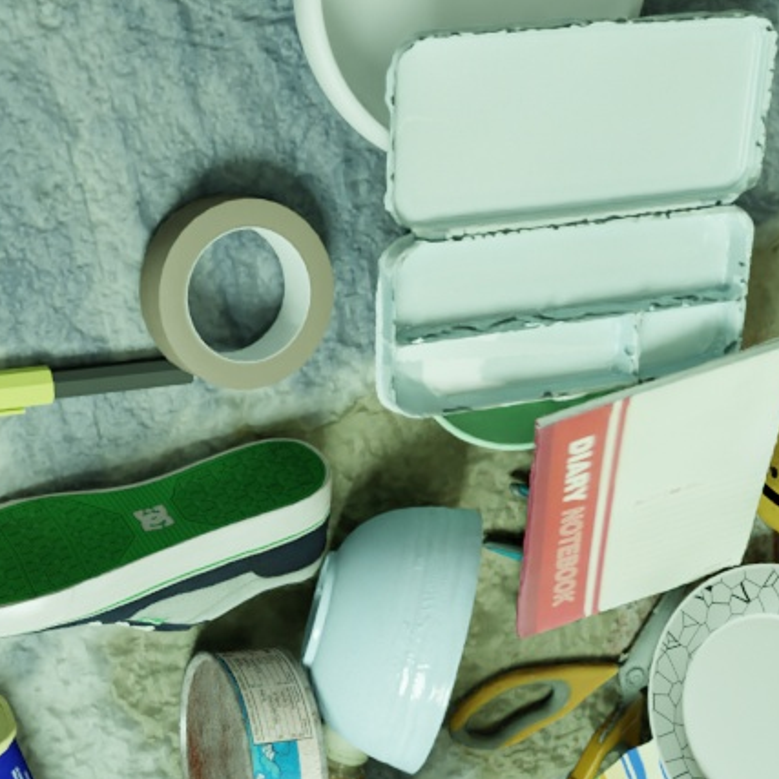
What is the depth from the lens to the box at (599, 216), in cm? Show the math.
Edge pixels: (576, 23), (576, 396)
Real size parallel to the image plane ≈ 18.1 cm
Size in pixels = 396 - 23 = 373 px
Focal length ≈ 1670 px
Distance = focal length · real size / size in pixels = 1670 · 18.1 / 373 = 81.0 cm
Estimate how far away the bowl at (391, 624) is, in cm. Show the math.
Edge pixels: (430, 506), (368, 758)
Real size parallel to the image plane ≈ 14.1 cm
Size in pixels = √((430 - 368)² + (758 - 506)²) = 260 px
Distance = focal length · real size / size in pixels = 1670 · 14.1 / 260 = 90.6 cm
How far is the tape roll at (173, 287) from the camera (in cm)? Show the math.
Edge pixels: (139, 292), (334, 292)
Real size parallel to the image plane ≈ 9.7 cm
Size in pixels = 334 - 139 = 195 px
Distance = focal length · real size / size in pixels = 1670 · 9.7 / 195 = 83.1 cm
